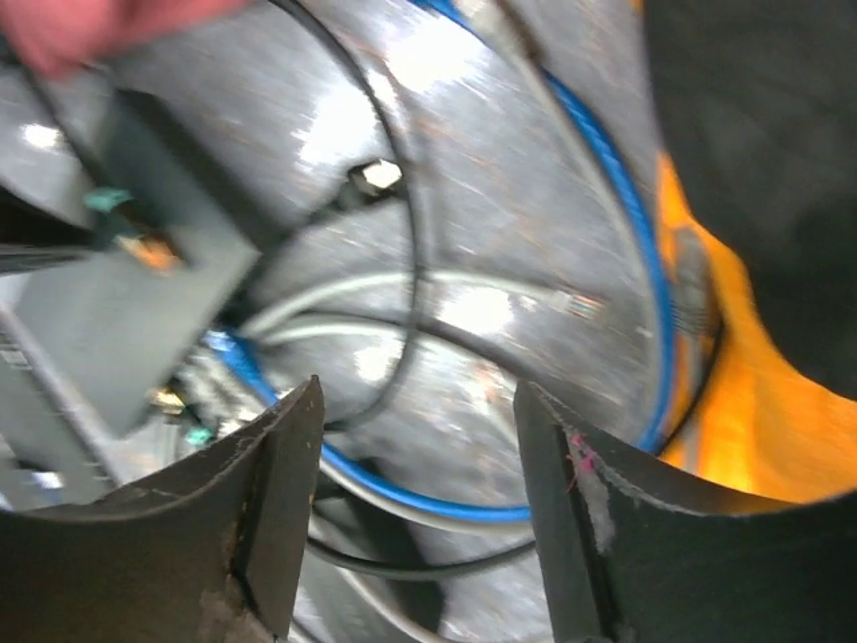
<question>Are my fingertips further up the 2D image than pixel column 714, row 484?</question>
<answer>Yes.</answer>
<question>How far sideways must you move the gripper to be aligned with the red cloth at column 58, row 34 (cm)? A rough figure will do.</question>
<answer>Left: 15 centimeters.</answer>
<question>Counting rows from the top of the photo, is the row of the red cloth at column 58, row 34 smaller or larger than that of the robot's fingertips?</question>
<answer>Smaller.</answer>
